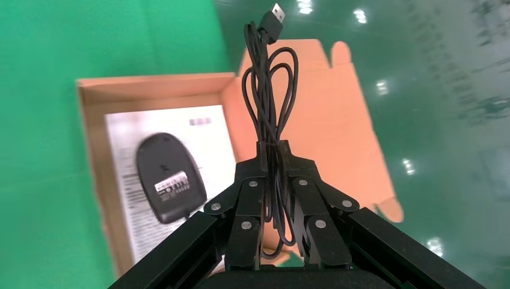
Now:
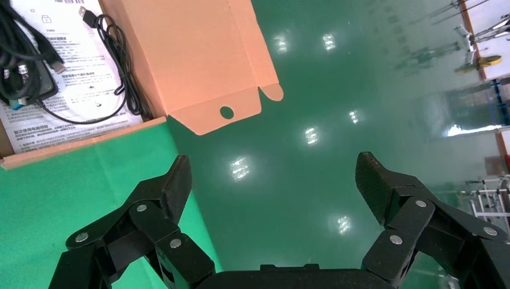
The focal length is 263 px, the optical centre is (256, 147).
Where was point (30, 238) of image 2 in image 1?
out of view
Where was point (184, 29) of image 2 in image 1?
[305, 148]
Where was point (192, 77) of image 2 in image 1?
hidden
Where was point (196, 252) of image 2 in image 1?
on the gripper
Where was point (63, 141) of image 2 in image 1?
hidden
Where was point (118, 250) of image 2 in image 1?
on the gripper
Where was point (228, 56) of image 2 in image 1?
[345, 172]
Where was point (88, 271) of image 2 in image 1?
on the gripper
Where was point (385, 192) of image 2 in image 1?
on the gripper
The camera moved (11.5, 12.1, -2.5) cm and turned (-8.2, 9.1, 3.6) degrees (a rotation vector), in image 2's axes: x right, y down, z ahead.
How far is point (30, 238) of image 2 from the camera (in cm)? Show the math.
Same point in image 1: out of view, so can't triangulate
Estimated depth ≈ 28.9 cm
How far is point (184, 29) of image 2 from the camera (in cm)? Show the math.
Same point in image 1: (305, 148)
Lens distortion: small
Without the rotation = (305, 148) rotated by (8.2, -9.1, -3.6) degrees = (262, 109)
Disparity in y = 109 - 29 = 80 px
Pixels from centre = 109 - 147 = -38 px
Depth = (focal length · move down - pixels from centre · move ahead) / disparity = (263 · 12.1 - (-38) · (-2.5)) / 80 = (3182.3 - 95) / 80 = 3087.3 / 80 = 38.6 cm
